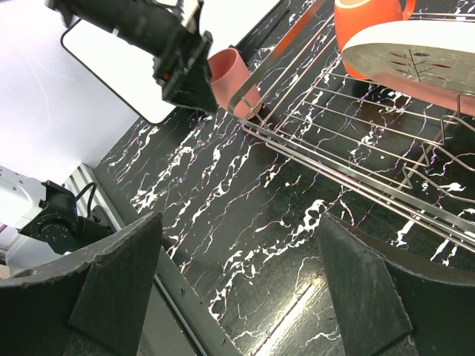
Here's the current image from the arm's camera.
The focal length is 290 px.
Prompt: If the pink cup at pixel <230, 72> tows the glossy orange ceramic mug at pixel <355, 15> behind it, which way is the pair heading in the image, right or left?
Response: left

Prompt: Name the side of the pink cup at pixel <230, 72> where the glossy orange ceramic mug at pixel <355, 15> isn't, right or left.
Response: left

